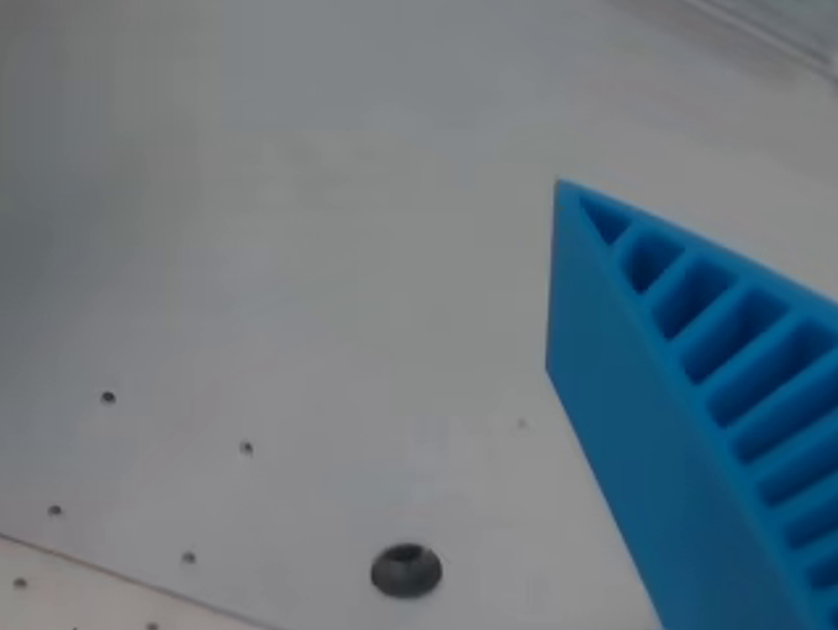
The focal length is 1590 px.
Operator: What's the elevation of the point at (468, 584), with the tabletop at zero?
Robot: 0.0 cm
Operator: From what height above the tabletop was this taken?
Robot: 32.2 cm
